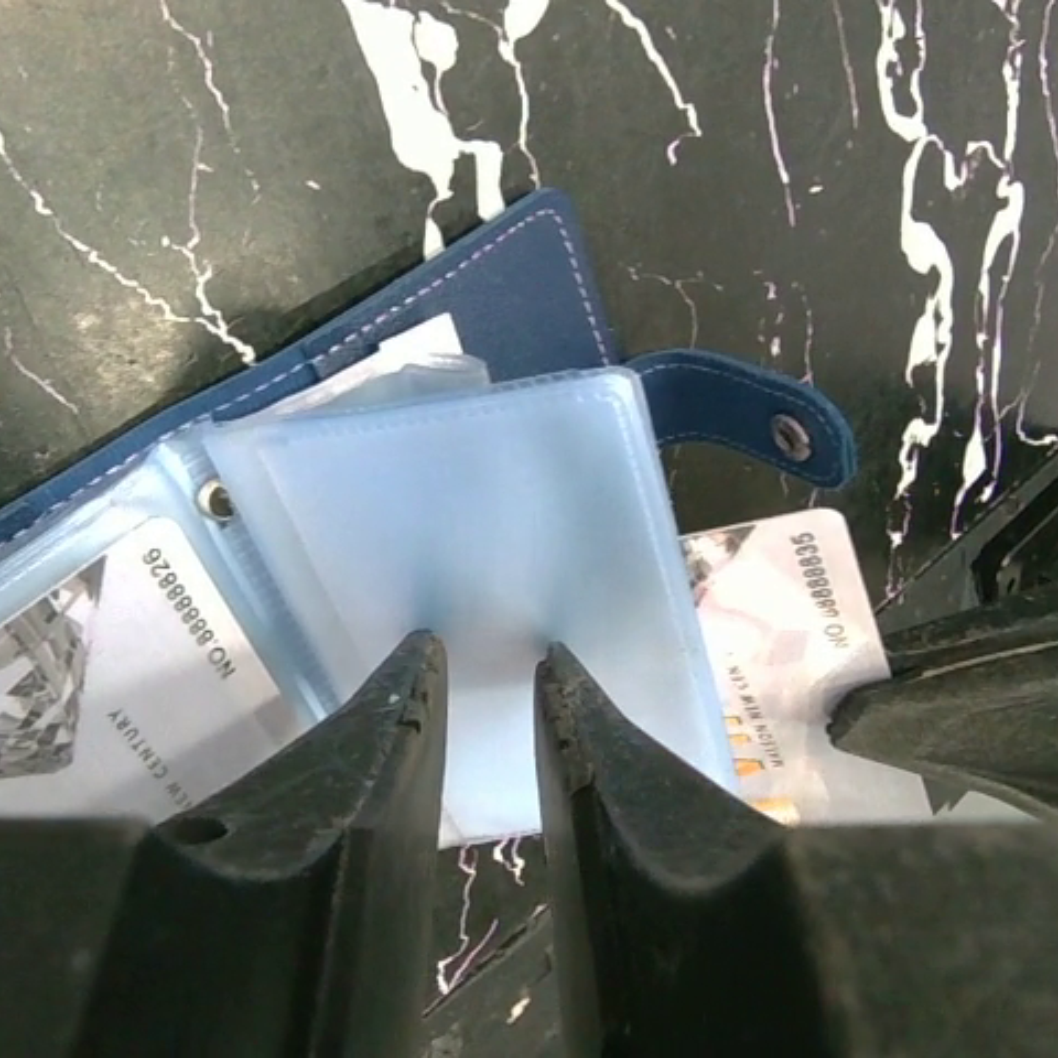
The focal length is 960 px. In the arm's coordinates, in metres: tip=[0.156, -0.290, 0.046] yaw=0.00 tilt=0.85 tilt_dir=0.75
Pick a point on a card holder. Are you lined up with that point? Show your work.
Card holder: pixel (508, 281)
Where the gripper would land if lowered vertically: (485, 651)
Gap right in the picture ≈ 0.025 m
Gap up in the picture ≈ 0.053 m
Picture right, in the arm's axes = (cos(yaw), sin(yaw)) = (cos(0.00), sin(0.00)) = (1.000, 0.000)
Picture up, in the arm's axes = (-sin(yaw), cos(yaw)) = (0.000, 1.000)
Move = gap right · picture right + gap up · picture up = 0.025 · (1.000, 0.000) + 0.053 · (0.000, 1.000) = (0.025, 0.053) m
Target = tip + move = (0.156, -0.290) + (0.025, 0.053) = (0.181, -0.237) m
Distance to move = √(0.025² + 0.053²) = 0.059 m
Lined up (within 0.02 m)? 0.059 ≥ 0.02, so no
